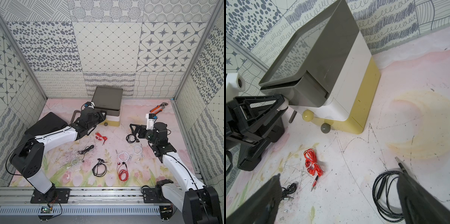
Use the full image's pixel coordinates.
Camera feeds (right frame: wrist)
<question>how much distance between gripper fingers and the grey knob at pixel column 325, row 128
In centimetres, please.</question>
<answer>Approx. 26.1 centimetres.</answer>
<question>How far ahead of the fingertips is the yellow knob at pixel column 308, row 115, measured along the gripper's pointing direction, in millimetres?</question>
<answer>Approx. 210 millimetres.</answer>
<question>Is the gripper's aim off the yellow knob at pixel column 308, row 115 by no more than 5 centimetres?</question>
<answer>No.</answer>
